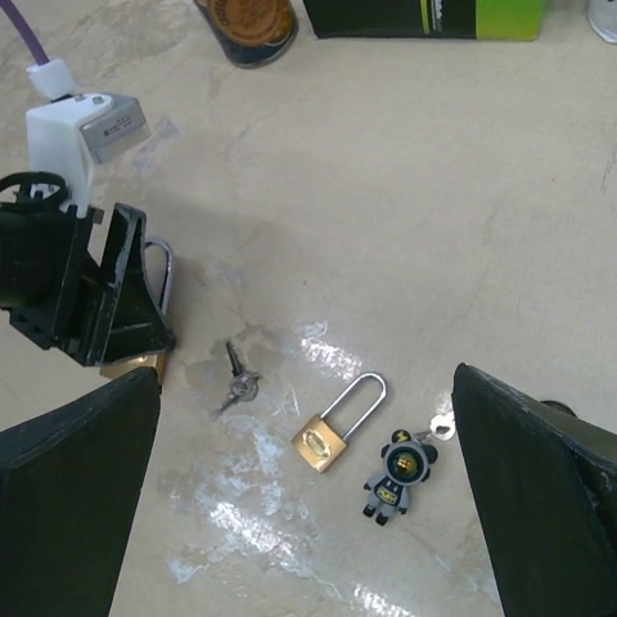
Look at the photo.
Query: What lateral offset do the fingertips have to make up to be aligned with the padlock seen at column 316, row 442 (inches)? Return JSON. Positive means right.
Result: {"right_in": 0.3}
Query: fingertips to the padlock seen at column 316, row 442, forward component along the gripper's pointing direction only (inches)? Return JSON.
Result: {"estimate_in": 2.6}
